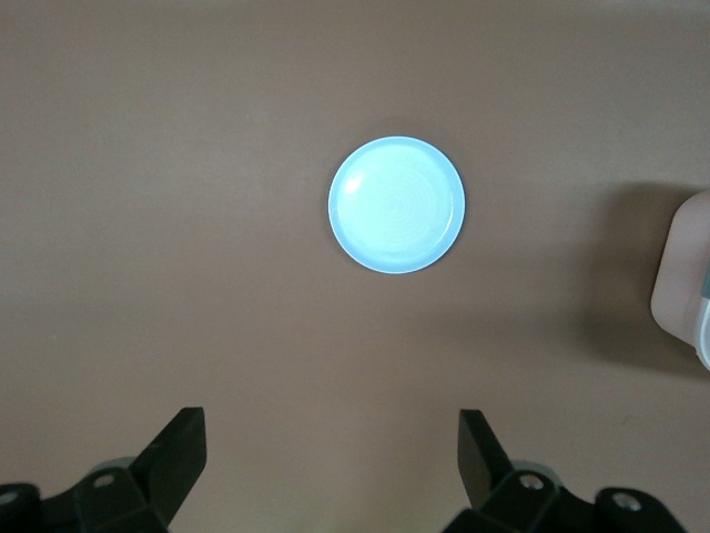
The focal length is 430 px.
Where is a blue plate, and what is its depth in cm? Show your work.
Location: (396, 203)
Endpoints: (328, 205), (465, 205)
Size in the image = 465 - 328 = 137 px
Physical size ≈ 18.7 cm
Distance from the camera = focal length * physical size / size in the image = 430 * 18.7 / 137 = 58.7 cm
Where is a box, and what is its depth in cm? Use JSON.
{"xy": [682, 279], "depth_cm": 51.9}
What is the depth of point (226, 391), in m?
0.666
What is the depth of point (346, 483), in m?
0.673
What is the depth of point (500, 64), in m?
0.568
